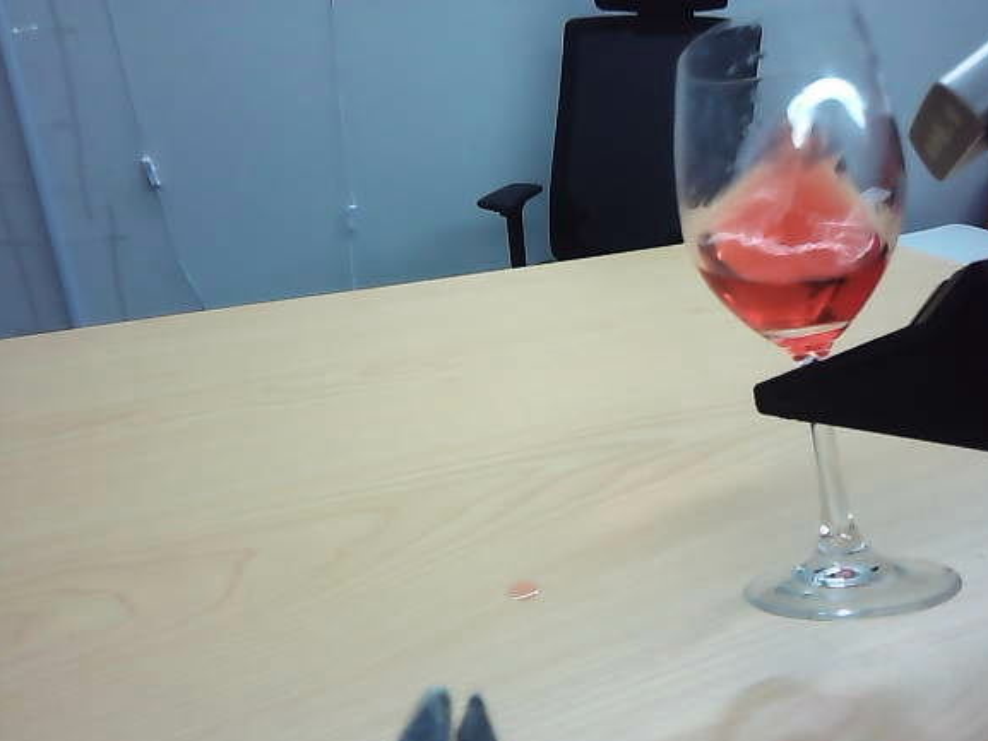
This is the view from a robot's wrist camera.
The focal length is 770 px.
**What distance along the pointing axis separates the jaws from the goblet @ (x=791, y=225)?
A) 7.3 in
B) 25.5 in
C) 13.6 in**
A

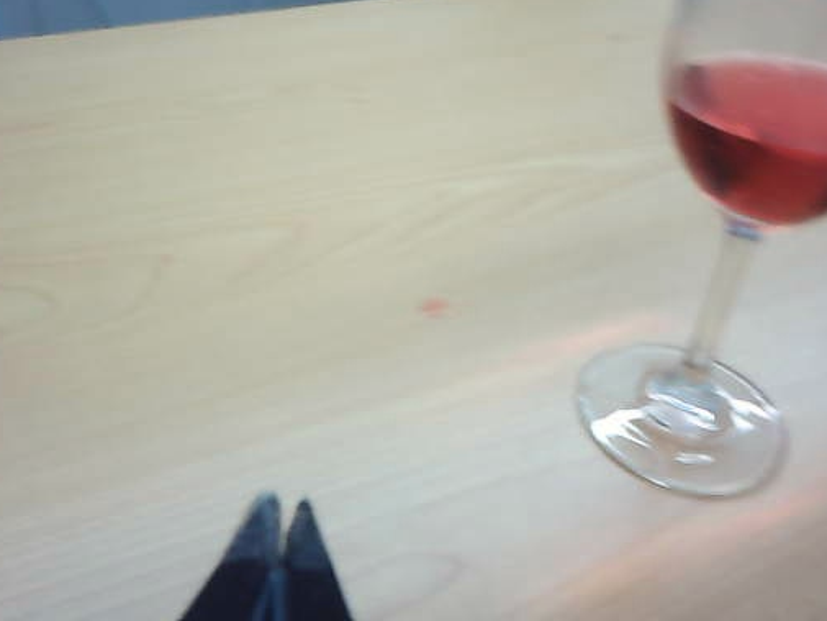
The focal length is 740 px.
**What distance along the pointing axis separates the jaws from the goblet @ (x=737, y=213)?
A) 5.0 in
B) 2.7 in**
A

